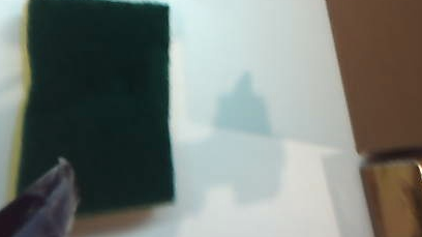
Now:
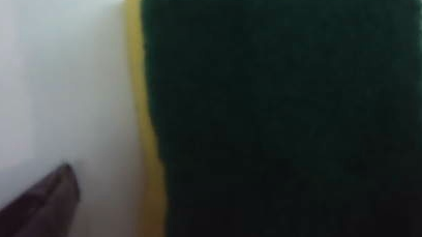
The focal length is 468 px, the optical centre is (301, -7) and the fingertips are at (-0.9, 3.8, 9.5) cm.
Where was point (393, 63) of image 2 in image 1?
[149, 41]
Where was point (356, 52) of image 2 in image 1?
[129, 33]
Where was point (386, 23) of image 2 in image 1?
[147, 23]
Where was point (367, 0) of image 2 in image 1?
[139, 14]
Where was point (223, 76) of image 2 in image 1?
[62, 35]
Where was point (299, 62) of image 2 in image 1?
[99, 34]
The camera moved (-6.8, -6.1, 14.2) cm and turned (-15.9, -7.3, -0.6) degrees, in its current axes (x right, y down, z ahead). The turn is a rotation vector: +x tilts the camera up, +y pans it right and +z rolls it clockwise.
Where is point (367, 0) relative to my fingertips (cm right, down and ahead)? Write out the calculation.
Same point in image 1: (139, 14)
Lens distortion: small
Corrected for the turn = (139, 14) rotated by (15.9, 7.3, 0.6) degrees = (201, -118)
Disparity in x = 201 − 367 = -166 px
Pixels from centre = 201 − 301 = -100 px
Depth = (focal length × move right − pixels from centre × move ahead) / disparity = (468 × (-6.8) − (-100) × 14.2) / (-166) = (-3182.4 − (-1420)) / (-166) = -1762.4 / (-166) = 10.6 cm
Right of the camera = (x − centre x) × depth / focal length = (367 − 301) × 10.6 / 468 = 1.5 cm
Down from the camera = (y − centre y) × depth / focal length = (0 − (-7)) × 10.6 / 468 = 0.2 cm
Offset = (right, down, depth) − fingertips = (1.5, 0.2, 10.6) − (-0.9, 3.8, 9.5) = (2.4, -3.6, 1.1) cm
Would the fingertips close on that exact spot? no
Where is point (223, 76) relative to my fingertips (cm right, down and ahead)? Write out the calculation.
Same point in image 1: (62, 35)
Lens distortion: small
Corrected for the turn = (62, 35) rotated by (15.9, 7.3, 0.6) degrees = (131, -97)
Disparity in y = -97 − 76 = -173 px
Pixels from centre = -97 − (-7) = -90 px
Depth = (focal length × move down − pixels from centre × move ahead) / disparity = (468 × (-6.1) − (-90) × 14.2) / (-173) = (-2854.8 − (-1278)) / (-173) = -1576.8 / (-173) = 9.1 cm
Right of the camera = (x − centre x) × depth / focal length = (223 − 301) × 9.1 / 468 = -1.5 cm
Down from the camera = (y − centre y) × depth / focal length = (76 − (-7)) × 9.1 / 468 = 1.6 cm
Offset = (right, down, depth) − fingertips = (-1.5, 1.6, 9.1) − (-0.9, 3.8, 9.5) = (-0.6, -2.2, -0.4) cm
Would the fingertips close on that exact spot? no
